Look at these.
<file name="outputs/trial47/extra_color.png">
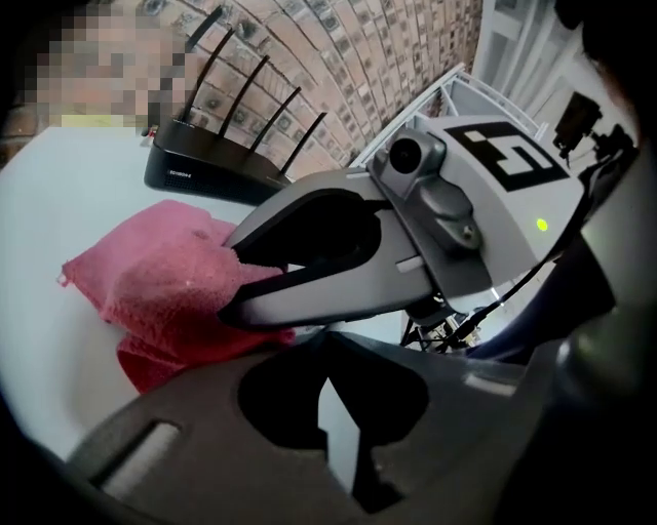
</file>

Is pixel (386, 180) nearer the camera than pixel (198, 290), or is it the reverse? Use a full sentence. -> Between pixel (198, 290) and pixel (386, 180), the nearer to the camera turns out to be pixel (198, 290).
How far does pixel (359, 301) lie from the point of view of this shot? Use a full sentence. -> Pixel (359, 301) is at a depth of 7.6 cm.
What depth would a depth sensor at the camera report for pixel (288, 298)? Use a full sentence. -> The range from the camera to pixel (288, 298) is 8.0 cm.
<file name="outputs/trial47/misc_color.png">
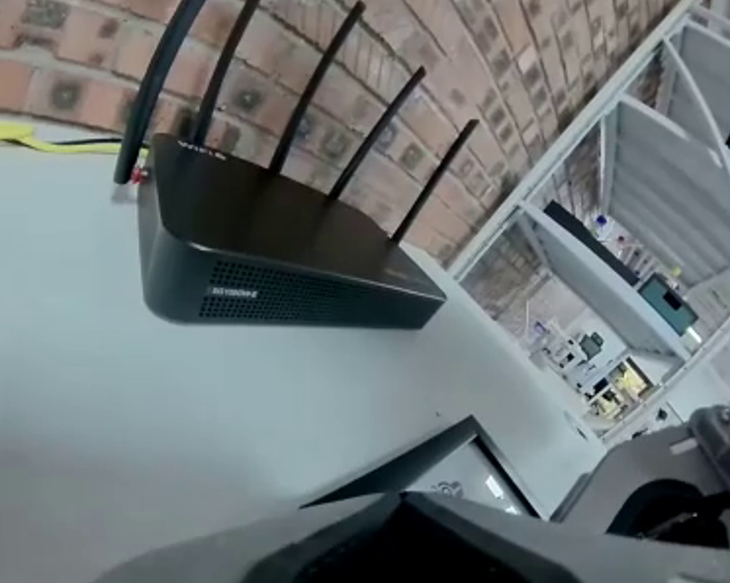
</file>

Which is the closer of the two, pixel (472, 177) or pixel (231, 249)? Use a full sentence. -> Comparing pixel (472, 177) and pixel (231, 249), the smaller distance from the camera belongs to pixel (231, 249).
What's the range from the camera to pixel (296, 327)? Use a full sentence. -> The camera is separated from pixel (296, 327) by 19.1 cm.
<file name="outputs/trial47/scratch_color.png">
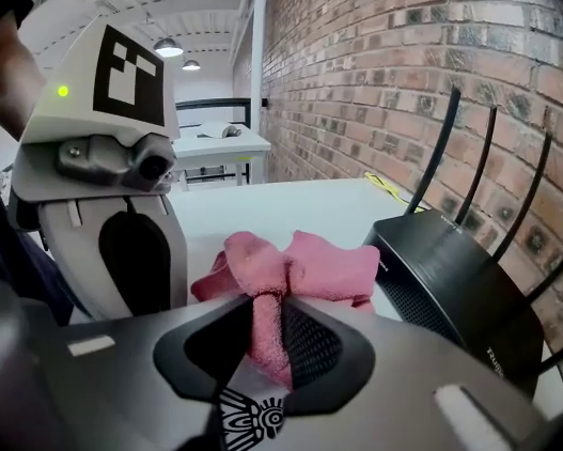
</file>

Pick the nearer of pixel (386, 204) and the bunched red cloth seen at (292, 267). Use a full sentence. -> The nearer to the camera, of pixel (386, 204) and the bunched red cloth seen at (292, 267), is the bunched red cloth seen at (292, 267).
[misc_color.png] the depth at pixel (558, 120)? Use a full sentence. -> The camera sees pixel (558, 120) at a depth of 65.9 cm.
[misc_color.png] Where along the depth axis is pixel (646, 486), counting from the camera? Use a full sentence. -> As far as I can tell, pixel (646, 486) is 7.0 cm from the camera.
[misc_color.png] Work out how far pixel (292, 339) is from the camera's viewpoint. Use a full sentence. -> The camera sees pixel (292, 339) at a depth of 18.0 cm.
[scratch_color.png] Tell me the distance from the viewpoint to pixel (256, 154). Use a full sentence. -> The image puts pixel (256, 154) at a depth of 59.4 cm.
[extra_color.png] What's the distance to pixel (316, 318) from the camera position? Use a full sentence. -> The camera is separated from pixel (316, 318) by 7.6 cm.
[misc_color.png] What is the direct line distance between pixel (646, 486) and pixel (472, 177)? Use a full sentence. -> Measured in 3D, the distance from pixel (646, 486) to pixel (472, 177) is 69.1 cm.
